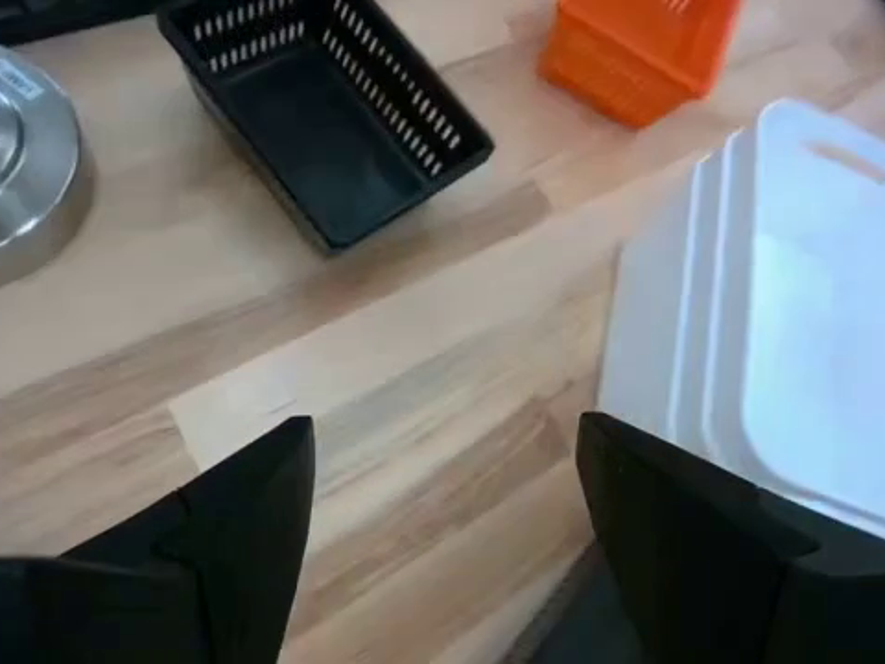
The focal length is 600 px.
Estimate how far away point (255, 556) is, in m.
0.073
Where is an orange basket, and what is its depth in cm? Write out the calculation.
Position in the image: (633, 56)
Edges: (541, 63), (721, 63)
Size in pixels = 721 - 541 = 180 px
Actual size: about 12.1 cm
Depth = focal length * actual size / size in pixels = 600 * 12.1 / 180 = 40.3 cm
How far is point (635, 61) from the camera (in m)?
0.390
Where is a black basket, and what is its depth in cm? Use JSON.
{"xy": [345, 120], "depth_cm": 37.4}
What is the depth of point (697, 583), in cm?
7.1
